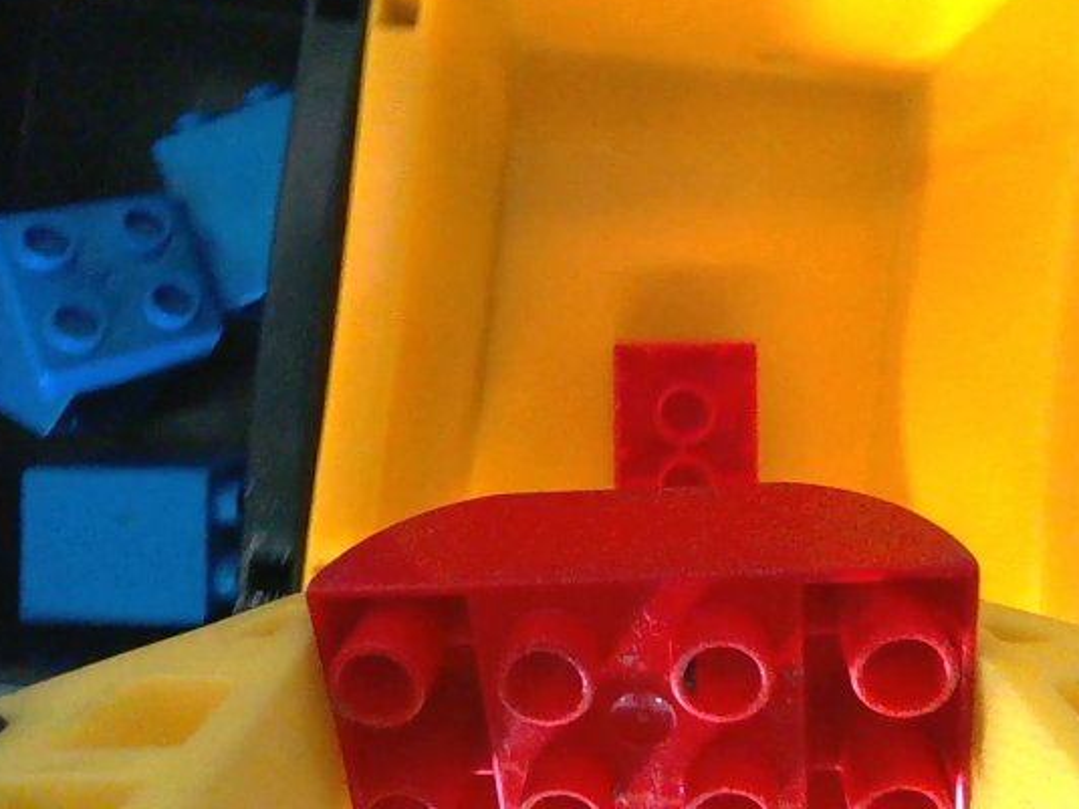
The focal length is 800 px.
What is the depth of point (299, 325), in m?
0.120
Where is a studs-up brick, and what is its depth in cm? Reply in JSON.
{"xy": [99, 295], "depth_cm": 14.9}
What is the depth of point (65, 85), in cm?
19.5
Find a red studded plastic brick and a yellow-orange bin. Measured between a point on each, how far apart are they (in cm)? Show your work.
Red studded plastic brick: pixel (634, 648), depth ~ 7.0 cm
Yellow-orange bin: pixel (785, 97), depth ~ 19.7 cm
Offset across the image ~ 9.4 cm
Depth offset = 19.7 - 7.0 = 12.7 cm
Total distance = sqrt(offset across the image**2 + depth offset**2) = sqrt(9.4**2 + 12.7**2) = 15.8 cm
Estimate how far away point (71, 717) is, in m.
0.066
